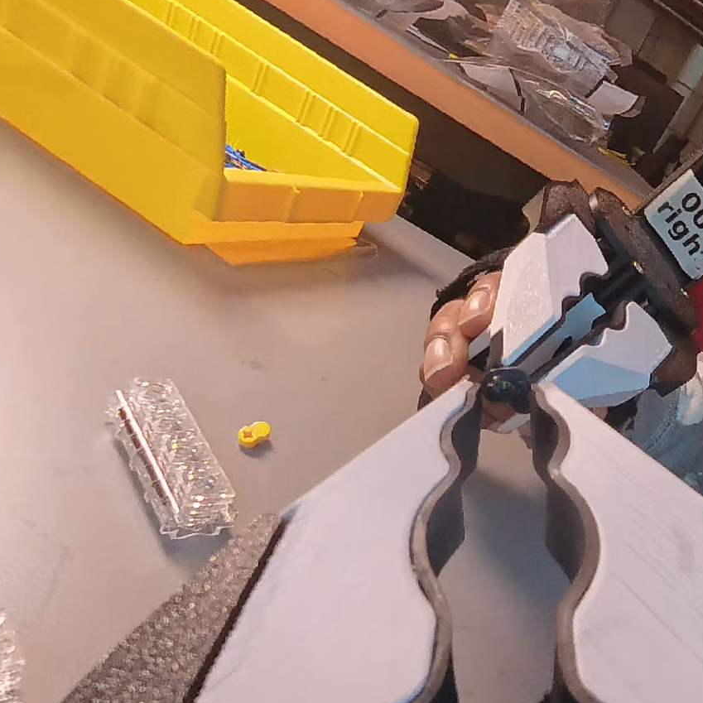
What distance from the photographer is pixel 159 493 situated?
9.35 inches

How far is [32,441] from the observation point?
0.253m

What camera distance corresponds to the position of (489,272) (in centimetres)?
25.0

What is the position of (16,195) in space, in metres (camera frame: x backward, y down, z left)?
(-0.408, -0.070, 0.159)

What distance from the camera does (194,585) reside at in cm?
8.8

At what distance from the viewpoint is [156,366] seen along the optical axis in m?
0.320

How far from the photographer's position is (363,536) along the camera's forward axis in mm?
92

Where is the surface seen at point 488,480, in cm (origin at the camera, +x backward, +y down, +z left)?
(-34.2, 7.1, -7.4)

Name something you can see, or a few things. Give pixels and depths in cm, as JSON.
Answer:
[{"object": "grey table", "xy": [6, 526], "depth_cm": 21.8}, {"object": "yellow bin", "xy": [109, 69], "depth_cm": 42.2}]

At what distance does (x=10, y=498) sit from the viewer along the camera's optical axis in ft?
0.748

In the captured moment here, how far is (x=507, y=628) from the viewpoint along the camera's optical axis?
0.247m

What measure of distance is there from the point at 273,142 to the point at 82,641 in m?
0.483
